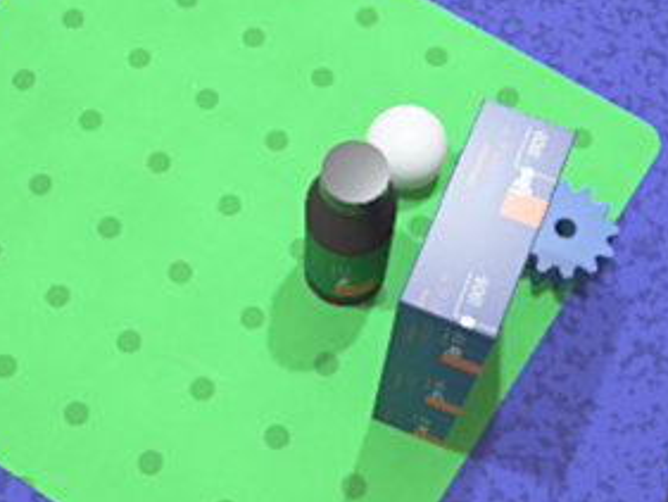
how far between pixel column 379, row 322 and the gear at pixel column 576, row 241
Measure in metres. Leave out the unit. -> 0.108
Camera distance of the box at pixel column 469, row 267? Measure in metres. Leave out the unit. -> 0.453
Estimate the distance that separates the box at pixel column 469, row 267 and pixel column 467, row 339. Measure in metres. Leave out the unit. -> 0.026
I'm wondering how far pixel column 457, row 398 is from pixel column 581, row 253. Measure in metres. Leave out the unit. -> 0.138
What's the depth to pixel column 581, row 253? Measure in metres. Leave out the unit. -> 0.624
What is the depth value of the gear at pixel column 576, row 241? Measure in metres. Leave out the unit. -> 0.626
Would you say pixel column 438, row 170 is behind pixel column 457, row 398, depth-wise, from the camera's view? Reply YES or NO. -> YES
In terms of distance from the camera, by what margin does pixel column 379, row 322 exceed pixel column 405, row 334? Measure in metres. Leave out the unit. -> 0.153
